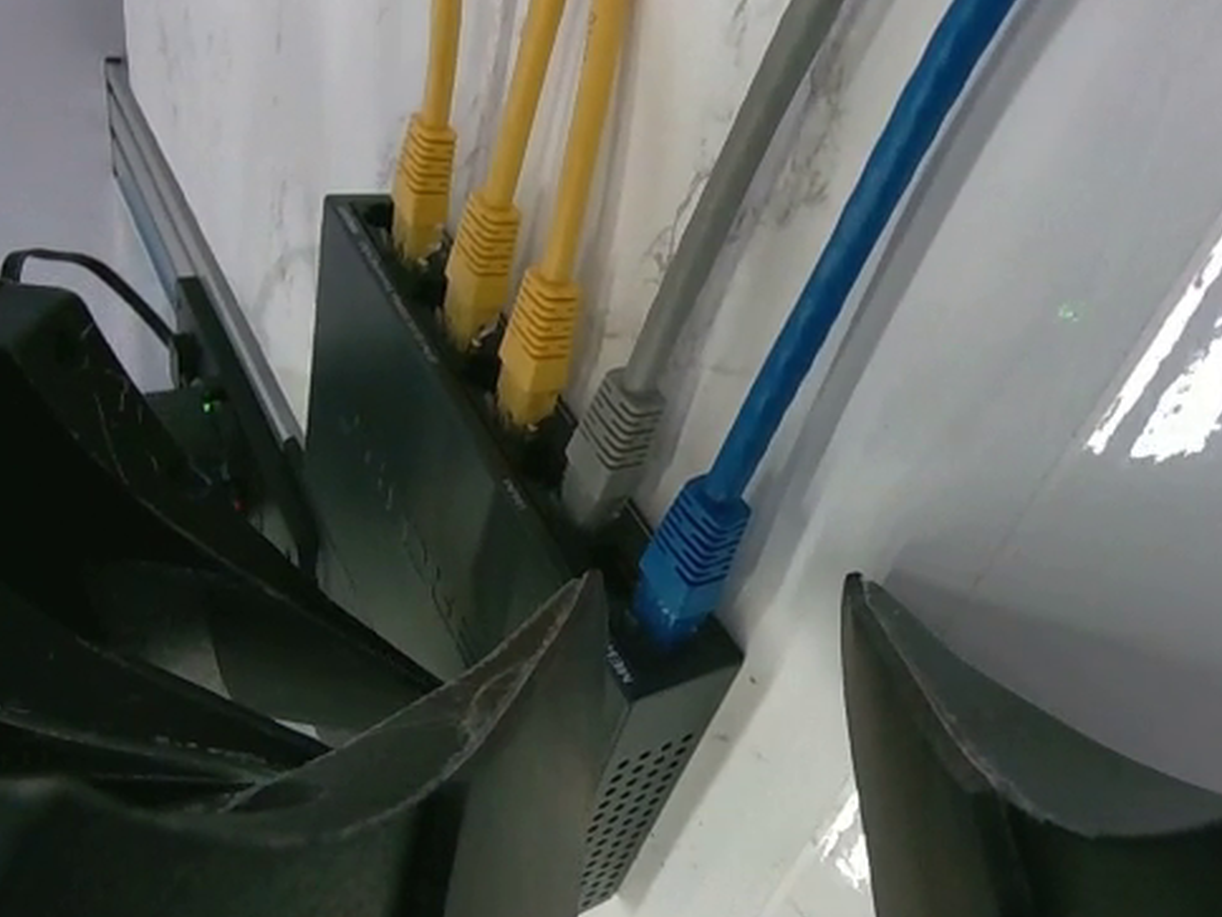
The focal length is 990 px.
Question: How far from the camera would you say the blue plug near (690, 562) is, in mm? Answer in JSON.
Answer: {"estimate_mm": 161}

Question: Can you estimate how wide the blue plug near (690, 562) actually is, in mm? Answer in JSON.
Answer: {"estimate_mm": 14}

